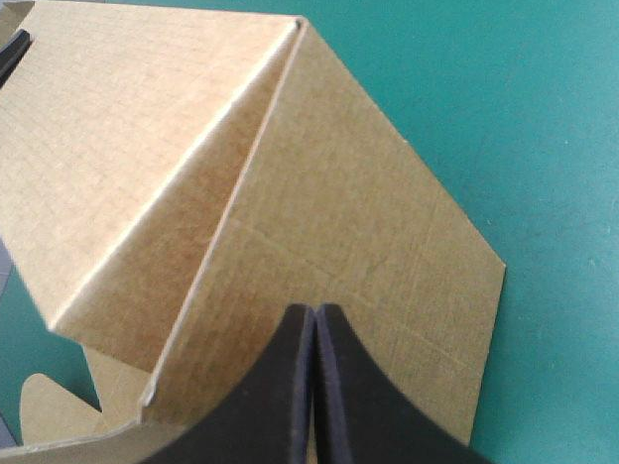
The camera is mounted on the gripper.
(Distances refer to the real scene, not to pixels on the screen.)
The spot at pixel (x=255, y=440) lies at a distance from the spot at pixel (x=513, y=416) of about 20 centimetres.
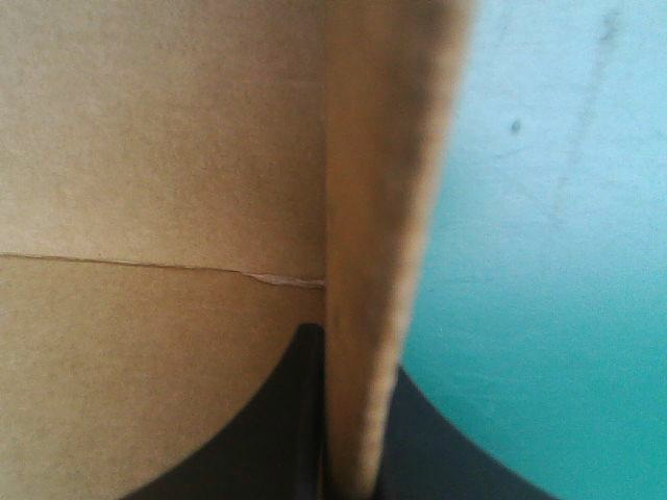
The spot at pixel (x=269, y=22) lies at a distance from the spot at pixel (x=584, y=313) of about 14 centimetres.
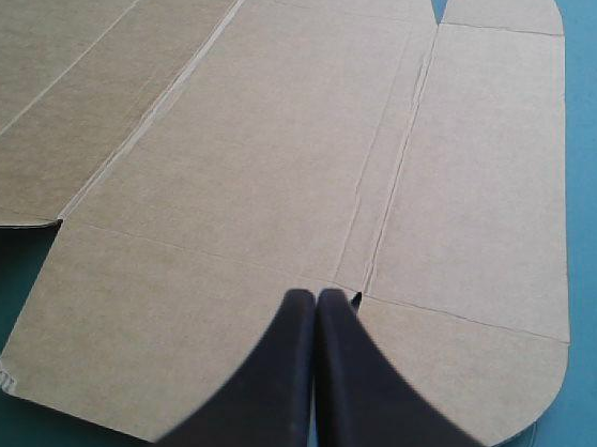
The spot at pixel (x=494, y=416) lies at a distance from the spot at pixel (x=175, y=103) of about 29 centimetres.
